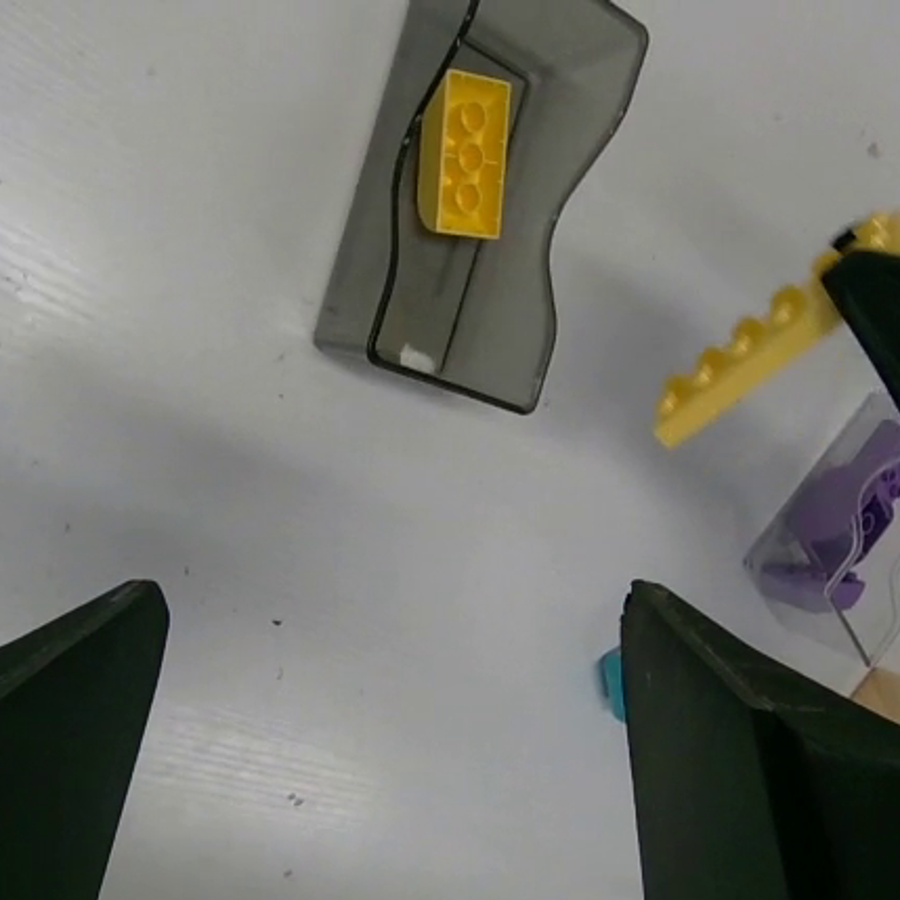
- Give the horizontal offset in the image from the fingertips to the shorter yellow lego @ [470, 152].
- From here, 33 millimeters to the right.
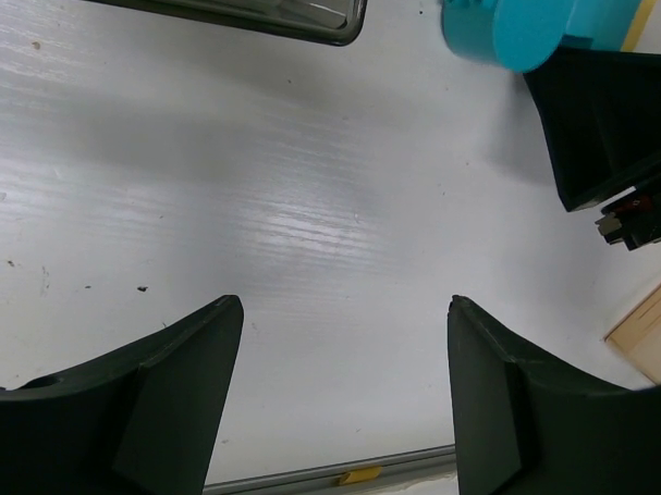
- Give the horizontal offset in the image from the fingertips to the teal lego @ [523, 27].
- From here, 72 millimeters to the right.
